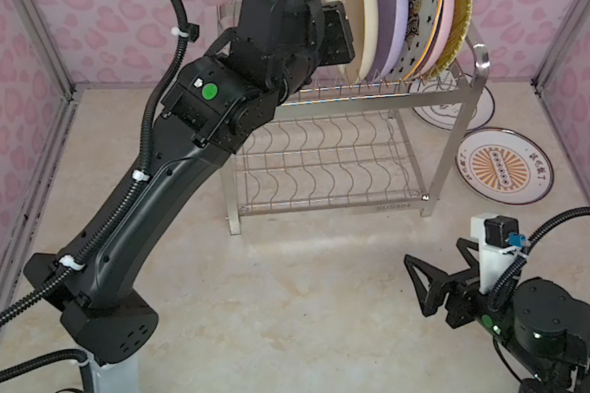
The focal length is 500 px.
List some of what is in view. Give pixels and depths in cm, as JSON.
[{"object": "pink bear plate", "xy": [448, 20], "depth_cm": 67.7}]
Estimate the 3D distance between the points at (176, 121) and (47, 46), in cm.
84.9
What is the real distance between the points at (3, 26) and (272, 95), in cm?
80.4
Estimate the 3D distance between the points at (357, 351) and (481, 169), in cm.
47.4
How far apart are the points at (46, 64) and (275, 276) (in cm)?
73.6
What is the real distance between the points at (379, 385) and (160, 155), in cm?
59.7
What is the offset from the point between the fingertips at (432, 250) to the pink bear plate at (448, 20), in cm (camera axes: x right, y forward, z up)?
1.3, -2.7, 31.9
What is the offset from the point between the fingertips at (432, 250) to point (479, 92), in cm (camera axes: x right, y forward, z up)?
7.7, 2.8, 22.6
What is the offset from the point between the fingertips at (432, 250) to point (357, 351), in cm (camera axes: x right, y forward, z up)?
-8.6, 13.0, -20.2
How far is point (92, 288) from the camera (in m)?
0.429
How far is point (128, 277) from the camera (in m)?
0.461
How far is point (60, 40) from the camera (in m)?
1.165
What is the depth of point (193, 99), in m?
0.445
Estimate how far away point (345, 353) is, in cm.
83.3
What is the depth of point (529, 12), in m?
1.115
